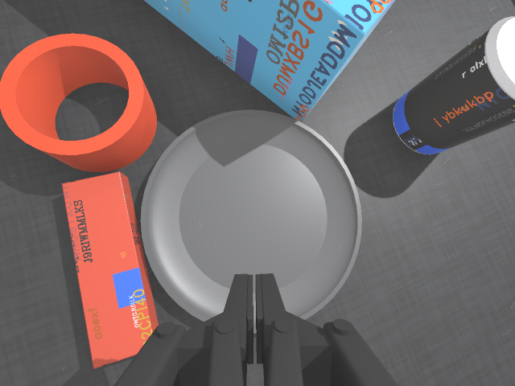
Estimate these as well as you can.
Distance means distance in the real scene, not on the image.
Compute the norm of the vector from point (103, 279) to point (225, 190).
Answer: ~119 millimetres
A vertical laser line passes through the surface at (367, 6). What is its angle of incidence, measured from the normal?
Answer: ~0 deg
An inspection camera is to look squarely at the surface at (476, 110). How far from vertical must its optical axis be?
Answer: ~90 deg
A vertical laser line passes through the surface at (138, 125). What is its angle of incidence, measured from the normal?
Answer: ~89 deg
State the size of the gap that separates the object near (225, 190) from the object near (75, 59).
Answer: ~19 millimetres
